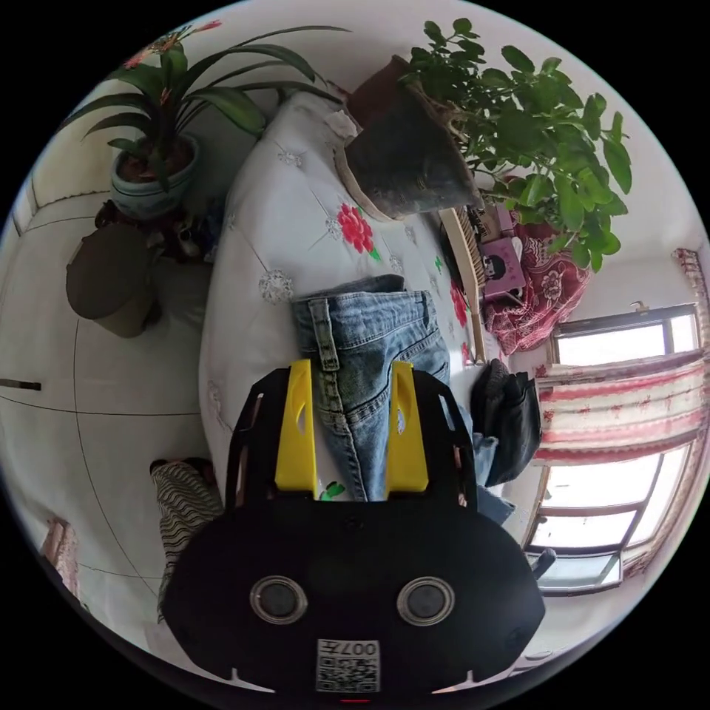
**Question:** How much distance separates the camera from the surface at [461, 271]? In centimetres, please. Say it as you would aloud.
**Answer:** fifty-six centimetres

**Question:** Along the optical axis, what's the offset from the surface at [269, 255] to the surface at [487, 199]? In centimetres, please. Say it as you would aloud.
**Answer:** seven centimetres

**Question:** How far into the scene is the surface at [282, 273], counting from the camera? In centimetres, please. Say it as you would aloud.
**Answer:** nineteen centimetres

